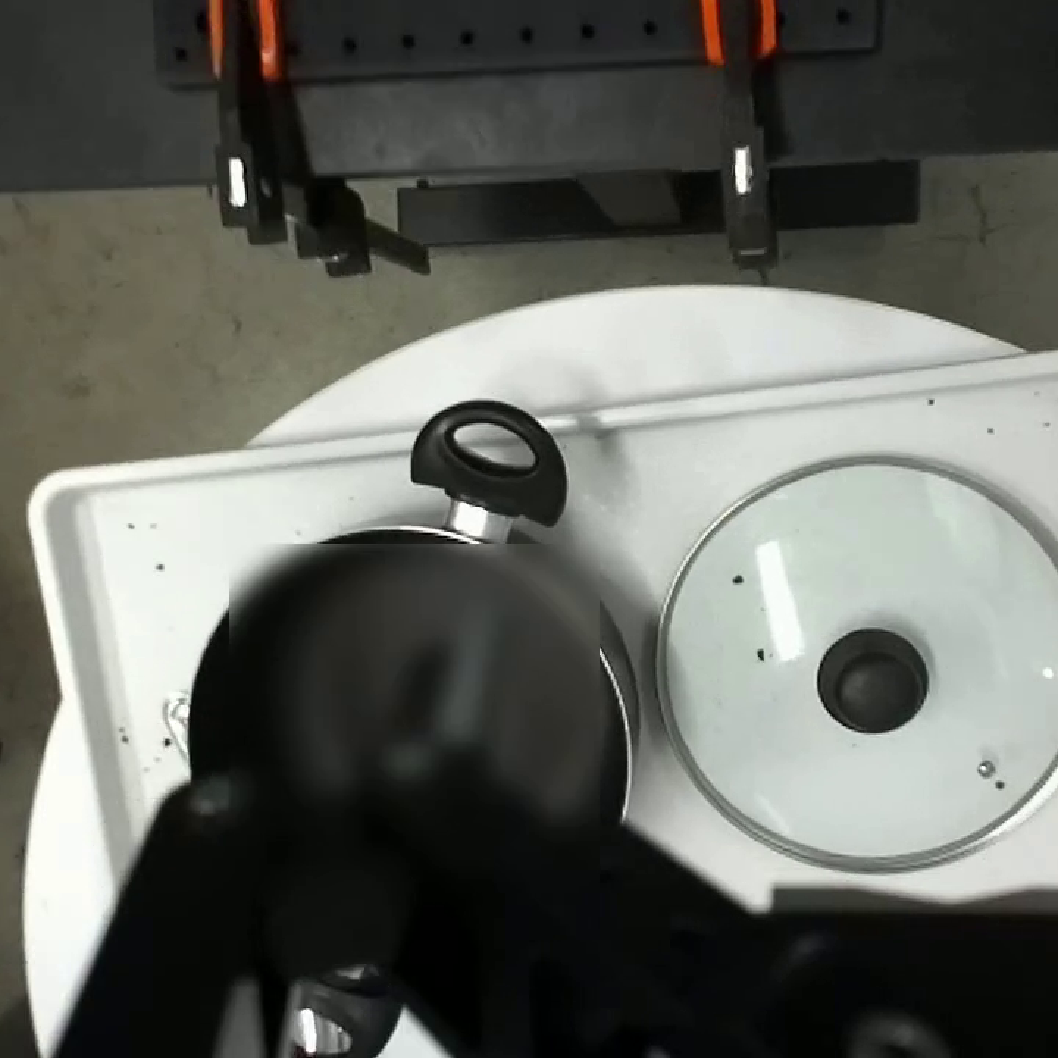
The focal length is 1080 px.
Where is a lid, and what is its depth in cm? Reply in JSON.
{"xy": [876, 656], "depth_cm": 56.4}
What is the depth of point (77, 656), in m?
0.683
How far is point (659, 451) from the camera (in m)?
0.637
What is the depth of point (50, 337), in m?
1.540
